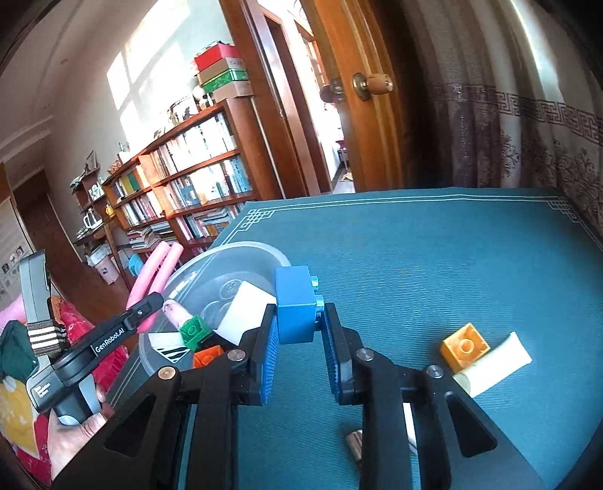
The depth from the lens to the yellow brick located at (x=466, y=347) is 5.4 in.
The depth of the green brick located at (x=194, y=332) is 9.2 in.
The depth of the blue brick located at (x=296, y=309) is 4.2 in.
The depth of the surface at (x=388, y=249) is 11.5 in.
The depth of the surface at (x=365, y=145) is 18.4 in.
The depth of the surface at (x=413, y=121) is 25.4 in.
